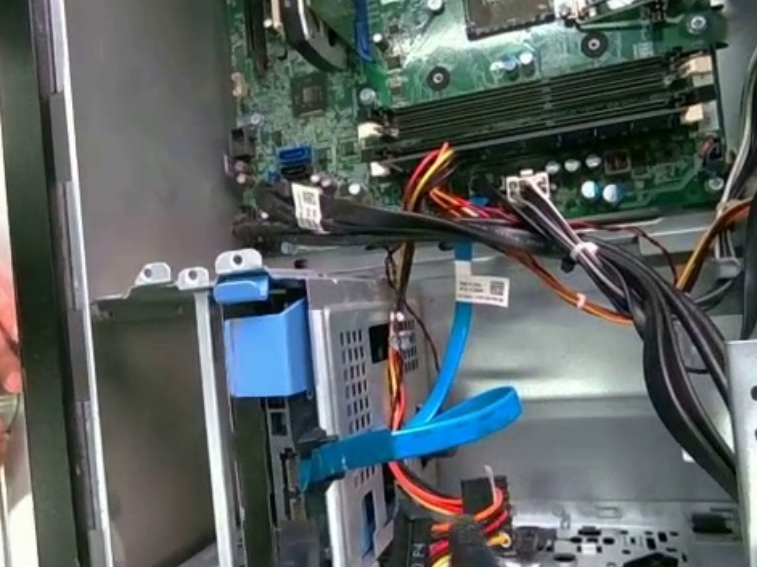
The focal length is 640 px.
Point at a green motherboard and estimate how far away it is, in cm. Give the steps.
Location: (540, 39)
Opposite edges: (233, 60), (712, 60)
Span in pixels = 712 - 233 = 479 px
True span ≈ 24.4 cm
Distance = focal length · true span / span in pixels = 640 · 24.4 / 479 = 32.6 cm
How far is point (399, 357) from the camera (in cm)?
27.9
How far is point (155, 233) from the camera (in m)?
0.293
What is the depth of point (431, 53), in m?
0.326
